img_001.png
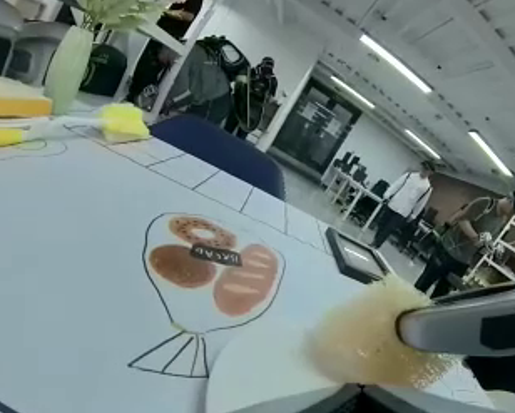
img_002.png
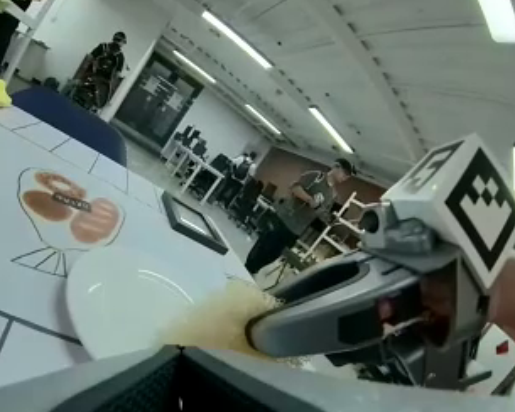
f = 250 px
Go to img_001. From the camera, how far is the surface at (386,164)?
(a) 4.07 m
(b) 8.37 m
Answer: (a)
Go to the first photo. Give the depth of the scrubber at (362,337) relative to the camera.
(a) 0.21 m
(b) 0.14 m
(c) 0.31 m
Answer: (b)
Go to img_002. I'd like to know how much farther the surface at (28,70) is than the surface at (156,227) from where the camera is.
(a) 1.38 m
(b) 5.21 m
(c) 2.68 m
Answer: (c)
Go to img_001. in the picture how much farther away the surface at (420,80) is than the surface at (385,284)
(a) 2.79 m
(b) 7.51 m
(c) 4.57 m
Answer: (a)
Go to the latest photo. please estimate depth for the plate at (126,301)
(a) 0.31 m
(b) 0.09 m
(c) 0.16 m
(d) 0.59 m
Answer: (c)
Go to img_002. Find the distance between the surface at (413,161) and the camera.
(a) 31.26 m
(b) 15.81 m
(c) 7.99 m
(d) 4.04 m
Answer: (d)
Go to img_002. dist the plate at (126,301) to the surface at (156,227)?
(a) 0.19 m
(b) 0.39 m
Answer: (a)
